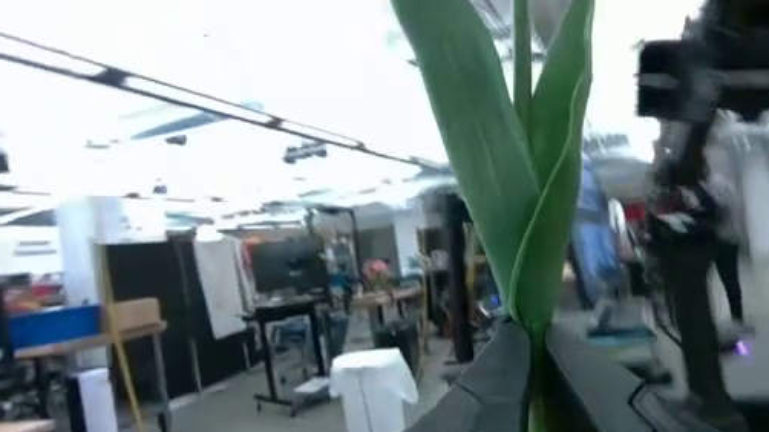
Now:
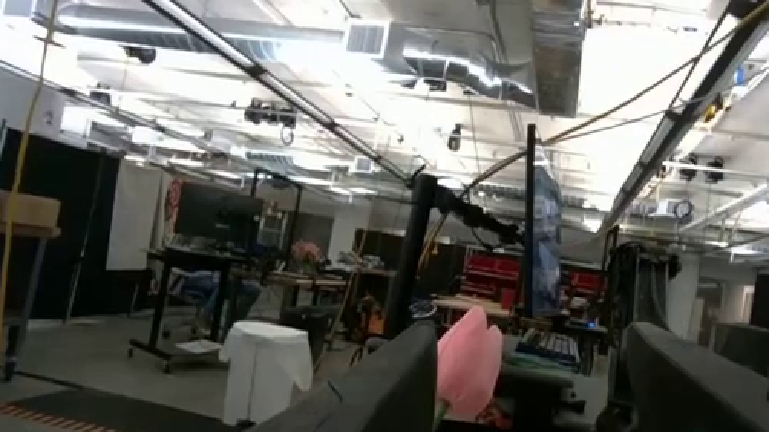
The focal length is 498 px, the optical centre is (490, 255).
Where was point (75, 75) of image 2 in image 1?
[135, 179]
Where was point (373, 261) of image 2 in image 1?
[440, 255]
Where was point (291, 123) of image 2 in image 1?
[325, 154]
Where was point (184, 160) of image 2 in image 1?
[247, 217]
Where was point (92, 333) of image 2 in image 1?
[223, 397]
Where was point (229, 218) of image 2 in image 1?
[298, 264]
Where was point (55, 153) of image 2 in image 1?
[135, 256]
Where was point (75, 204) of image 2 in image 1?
[169, 294]
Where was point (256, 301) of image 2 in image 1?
[347, 328]
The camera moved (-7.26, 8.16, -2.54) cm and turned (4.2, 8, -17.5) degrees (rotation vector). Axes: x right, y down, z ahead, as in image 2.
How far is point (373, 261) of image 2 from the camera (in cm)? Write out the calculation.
Match in image 1: (440, 255)
Lens distortion: small
With the camera's turn undone = (440, 255) rotated by (-4.2, -8, 17.5) degrees = (366, 265)
Disparity in x = 366 - 373 = -7 px, too small to triangulate
Depth by eye: about 537.8 cm
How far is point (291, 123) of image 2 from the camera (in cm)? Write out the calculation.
Match in image 1: (325, 154)
Lens distortion: small
With the camera's turn undone = (325, 154) rotated by (-4.2, -8, 17.5) degrees = (283, 130)
Disparity in x = 283 - 291 = -8 px, too small to triangulate
Depth by eye: about 503.7 cm
